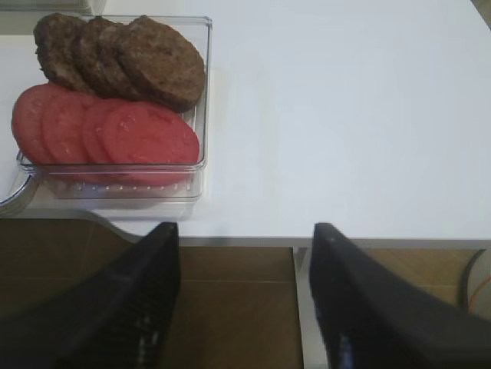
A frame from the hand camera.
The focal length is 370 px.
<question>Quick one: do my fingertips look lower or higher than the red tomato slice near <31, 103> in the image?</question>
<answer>lower</answer>
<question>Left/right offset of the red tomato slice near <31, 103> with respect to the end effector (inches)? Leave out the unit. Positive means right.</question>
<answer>-6.2</answer>
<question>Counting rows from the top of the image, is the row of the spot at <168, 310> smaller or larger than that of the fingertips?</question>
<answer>larger</answer>
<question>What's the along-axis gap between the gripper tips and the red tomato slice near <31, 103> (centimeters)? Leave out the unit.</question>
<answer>17.3</answer>
